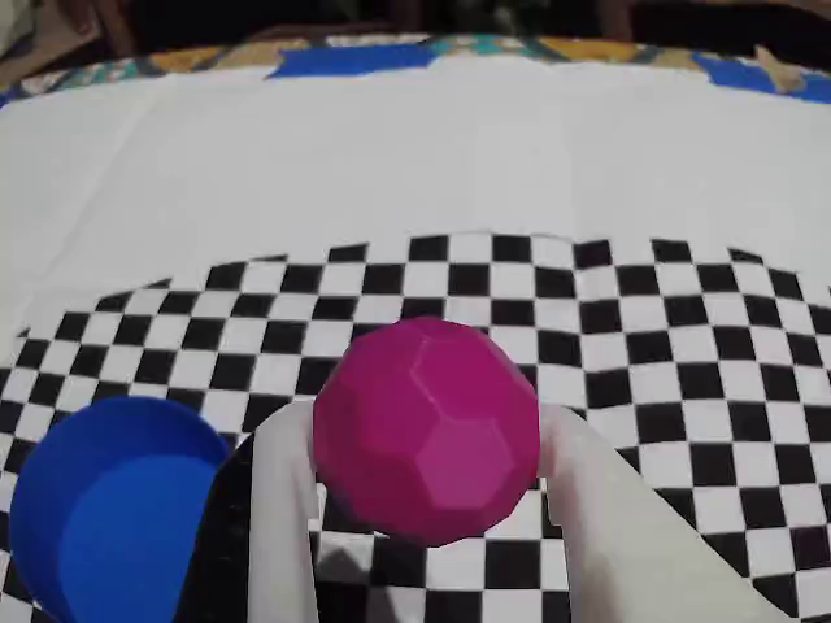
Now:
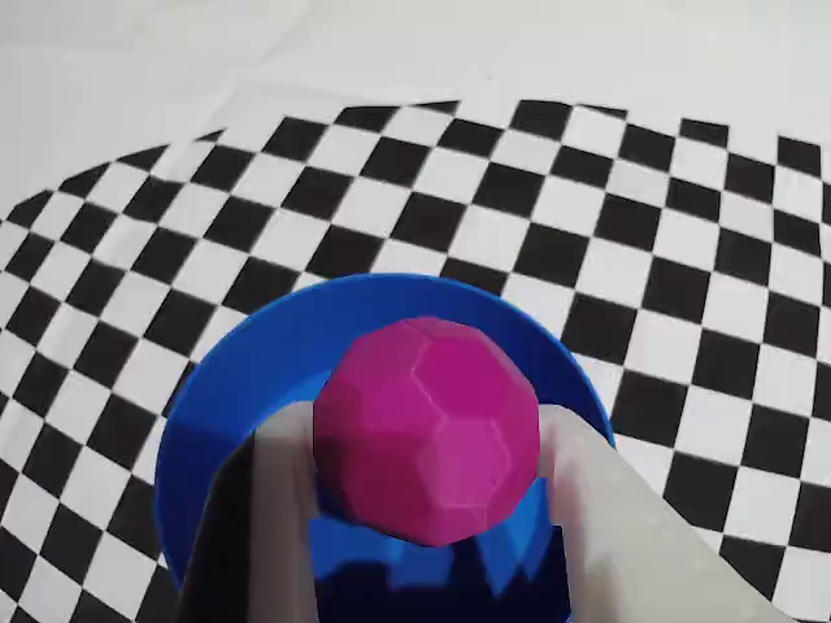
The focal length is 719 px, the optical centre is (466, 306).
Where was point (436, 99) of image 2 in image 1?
[158, 279]
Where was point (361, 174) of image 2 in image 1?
[114, 343]
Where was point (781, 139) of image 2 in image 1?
[413, 240]
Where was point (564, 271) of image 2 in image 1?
[240, 381]
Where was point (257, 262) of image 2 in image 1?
[59, 413]
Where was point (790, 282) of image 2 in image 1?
hidden
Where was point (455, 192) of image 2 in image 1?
[170, 343]
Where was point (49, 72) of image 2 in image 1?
out of view
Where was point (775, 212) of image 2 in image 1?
[402, 300]
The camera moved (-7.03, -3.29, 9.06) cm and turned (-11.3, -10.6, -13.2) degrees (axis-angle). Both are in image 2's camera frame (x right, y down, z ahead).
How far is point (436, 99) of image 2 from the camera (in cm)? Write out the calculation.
Match in image 1: (158, 279)
Lens distortion: too large to triangulate
Depth ~ 26.1 cm
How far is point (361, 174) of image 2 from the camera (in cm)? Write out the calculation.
Match in image 1: (114, 343)
Lens distortion: too large to triangulate
Depth ~ 24.0 cm
